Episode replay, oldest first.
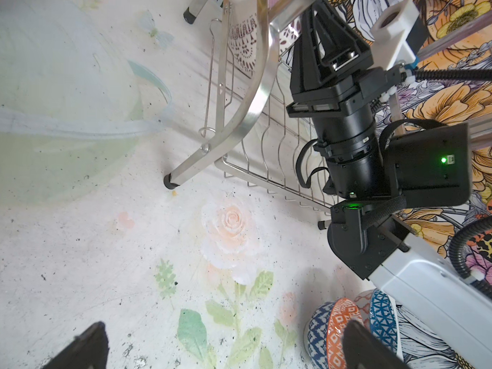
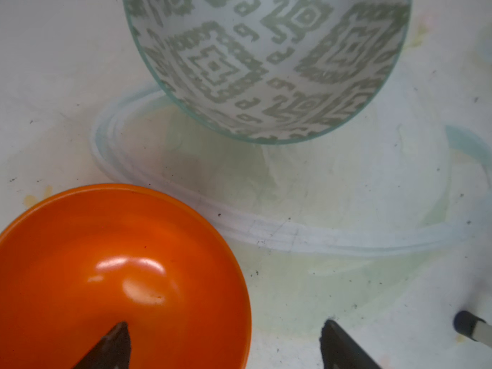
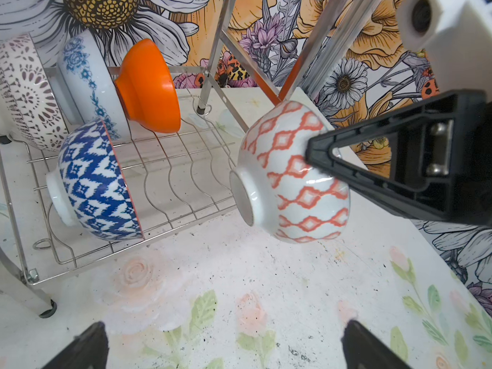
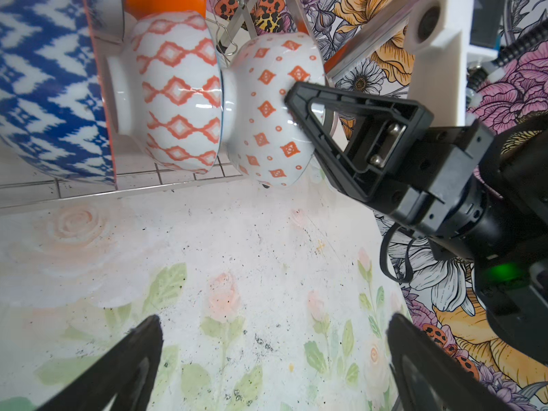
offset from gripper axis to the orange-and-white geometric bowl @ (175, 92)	6 cm left, then 8 cm up
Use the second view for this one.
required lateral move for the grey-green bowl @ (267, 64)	right
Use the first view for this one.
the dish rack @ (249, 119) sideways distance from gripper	2 cm right
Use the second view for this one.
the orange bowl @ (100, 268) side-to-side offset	6 cm left
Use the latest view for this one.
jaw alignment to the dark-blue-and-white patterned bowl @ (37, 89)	10 cm left, then 8 cm up
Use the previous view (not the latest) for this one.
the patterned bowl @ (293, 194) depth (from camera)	16 cm
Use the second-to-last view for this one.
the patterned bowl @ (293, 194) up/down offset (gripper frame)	2 cm up
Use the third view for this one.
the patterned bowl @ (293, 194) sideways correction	5 cm right
